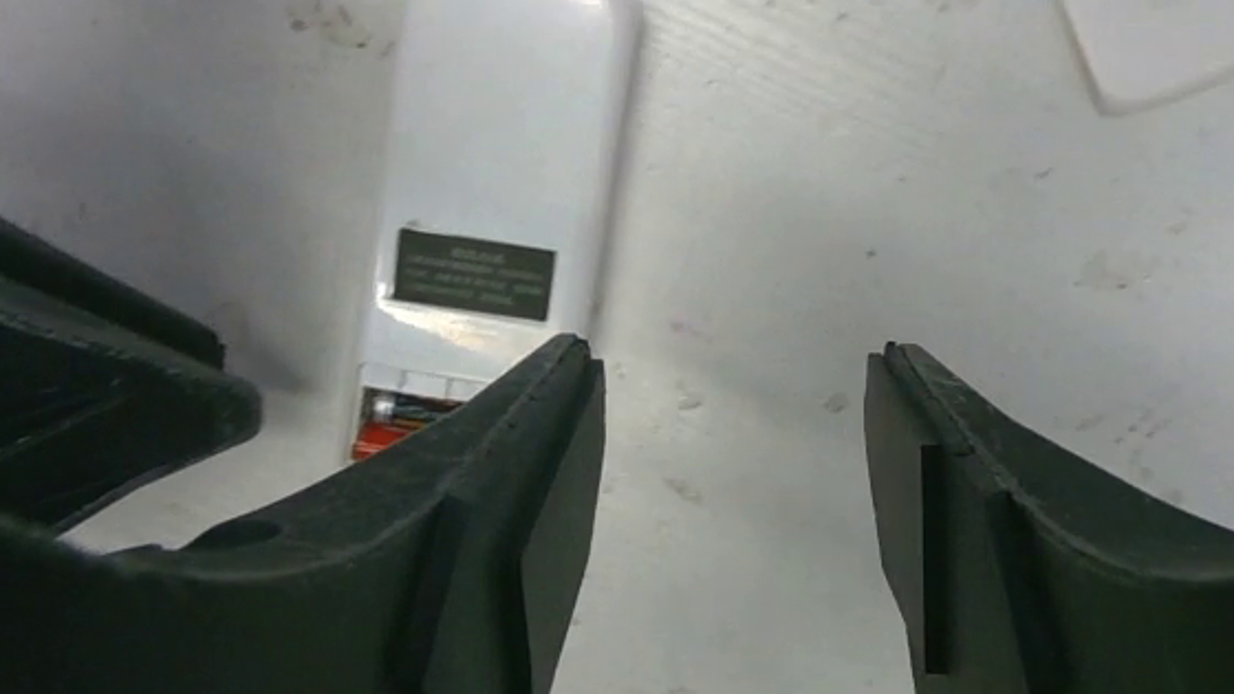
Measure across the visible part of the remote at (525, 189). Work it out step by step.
Actual span ≈ 5.2 cm
Edges: (386, 172), (609, 200)
Span in pixels = √((609 - 386)² + (200 - 172)²) = 225 px
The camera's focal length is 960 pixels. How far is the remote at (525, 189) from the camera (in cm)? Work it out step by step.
Distance from the camera = focal length × actual span / span in pixels = 960 × 5.2 / 225 = 22.2 cm
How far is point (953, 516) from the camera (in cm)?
9.2
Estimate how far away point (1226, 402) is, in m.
0.24
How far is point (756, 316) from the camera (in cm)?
24.2
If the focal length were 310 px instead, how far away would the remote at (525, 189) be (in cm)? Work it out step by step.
Distance from the camera = focal length × actual span / span in pixels = 310 × 5.2 / 225 = 7.2 cm
